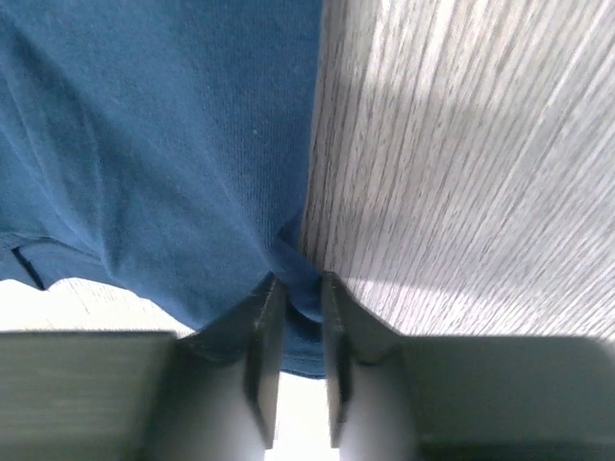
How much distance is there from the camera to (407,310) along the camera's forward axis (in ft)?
0.536

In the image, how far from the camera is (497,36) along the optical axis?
8.6 centimetres

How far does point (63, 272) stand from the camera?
198 mm

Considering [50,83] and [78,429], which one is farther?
[50,83]

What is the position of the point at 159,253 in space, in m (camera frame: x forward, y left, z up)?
(0.163, 0.065, -0.010)

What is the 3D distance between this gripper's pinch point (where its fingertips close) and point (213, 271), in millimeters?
41

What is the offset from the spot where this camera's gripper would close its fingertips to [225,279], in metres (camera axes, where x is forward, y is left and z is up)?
(0.016, 0.034, -0.004)

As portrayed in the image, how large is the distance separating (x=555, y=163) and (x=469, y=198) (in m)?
0.025

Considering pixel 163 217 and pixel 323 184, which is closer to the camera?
pixel 323 184

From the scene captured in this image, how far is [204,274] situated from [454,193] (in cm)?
10.9

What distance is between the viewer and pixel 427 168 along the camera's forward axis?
0.114m

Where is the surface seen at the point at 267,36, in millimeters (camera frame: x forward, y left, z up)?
(92, 10, 48)

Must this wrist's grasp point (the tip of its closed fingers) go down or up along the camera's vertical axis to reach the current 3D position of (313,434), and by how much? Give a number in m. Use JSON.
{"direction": "down", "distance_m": 0.143}

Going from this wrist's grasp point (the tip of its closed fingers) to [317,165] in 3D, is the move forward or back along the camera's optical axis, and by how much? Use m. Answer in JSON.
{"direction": "back", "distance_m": 0.025}

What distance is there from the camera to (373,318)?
0.093m

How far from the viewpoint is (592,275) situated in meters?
0.124

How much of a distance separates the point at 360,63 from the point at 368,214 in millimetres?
52

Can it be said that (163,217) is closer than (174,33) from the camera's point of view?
No

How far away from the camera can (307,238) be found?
0.149 m

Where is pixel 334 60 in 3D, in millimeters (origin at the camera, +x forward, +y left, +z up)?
(99, -7, 45)

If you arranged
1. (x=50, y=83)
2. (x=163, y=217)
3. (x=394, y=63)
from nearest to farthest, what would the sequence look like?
1. (x=394, y=63)
2. (x=50, y=83)
3. (x=163, y=217)

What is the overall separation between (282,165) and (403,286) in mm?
74

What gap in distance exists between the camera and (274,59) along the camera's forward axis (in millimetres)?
95

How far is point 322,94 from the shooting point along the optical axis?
0.107 m

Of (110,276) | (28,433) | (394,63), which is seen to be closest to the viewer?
(28,433)

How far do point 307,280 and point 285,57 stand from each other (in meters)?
0.077

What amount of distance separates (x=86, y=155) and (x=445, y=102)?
12.3cm
